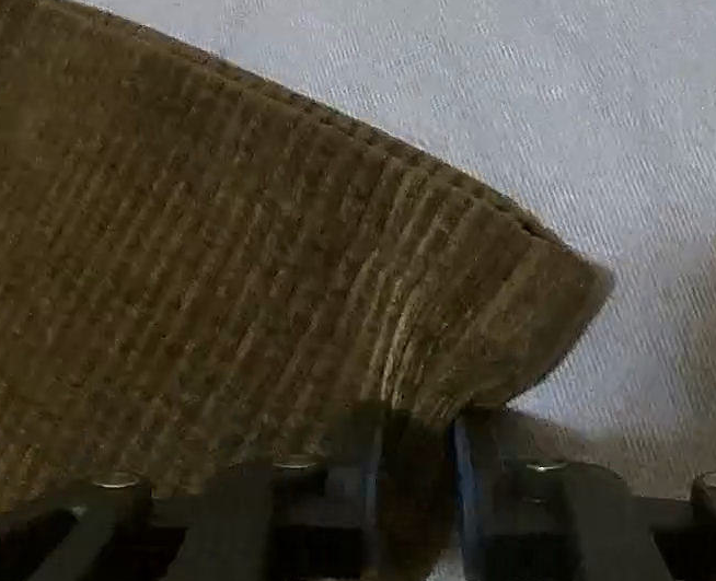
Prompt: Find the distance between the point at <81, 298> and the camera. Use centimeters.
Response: 16.7 centimeters.

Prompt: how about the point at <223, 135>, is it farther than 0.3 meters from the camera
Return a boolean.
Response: False

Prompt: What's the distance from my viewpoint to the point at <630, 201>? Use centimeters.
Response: 16.3 centimeters.

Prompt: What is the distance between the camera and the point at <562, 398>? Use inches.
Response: 6.1 inches.

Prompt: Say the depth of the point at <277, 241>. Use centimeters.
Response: 15.8 centimeters.

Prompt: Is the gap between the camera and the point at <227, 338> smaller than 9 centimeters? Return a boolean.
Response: False

